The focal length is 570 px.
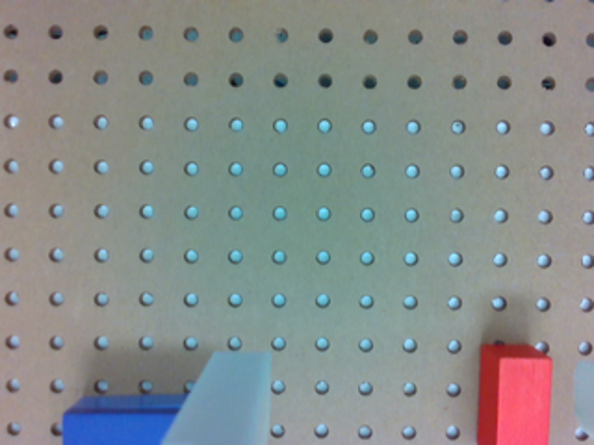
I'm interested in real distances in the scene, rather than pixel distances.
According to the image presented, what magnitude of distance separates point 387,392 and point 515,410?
0.07 m

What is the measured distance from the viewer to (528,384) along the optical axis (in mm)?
302

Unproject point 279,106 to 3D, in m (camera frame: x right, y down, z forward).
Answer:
(-0.011, -0.065, 0.325)

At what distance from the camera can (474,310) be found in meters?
0.33

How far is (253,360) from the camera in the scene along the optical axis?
13.8 centimetres

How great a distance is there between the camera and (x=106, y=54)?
1.063 ft

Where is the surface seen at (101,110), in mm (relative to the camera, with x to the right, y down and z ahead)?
(-112, -63, 325)

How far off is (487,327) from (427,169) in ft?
0.32

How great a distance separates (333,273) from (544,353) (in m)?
0.13

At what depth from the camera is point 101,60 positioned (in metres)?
0.32

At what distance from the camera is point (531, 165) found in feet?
1.07

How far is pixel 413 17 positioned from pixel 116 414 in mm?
270

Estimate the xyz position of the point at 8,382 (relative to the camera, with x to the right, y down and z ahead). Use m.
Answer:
(-0.167, 0.093, 0.331)

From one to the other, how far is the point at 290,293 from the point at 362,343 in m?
0.05

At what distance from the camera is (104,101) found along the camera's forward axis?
1.066ft

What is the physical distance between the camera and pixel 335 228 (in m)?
0.33

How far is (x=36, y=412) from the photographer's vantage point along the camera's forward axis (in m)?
0.33

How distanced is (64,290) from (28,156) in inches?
3.10
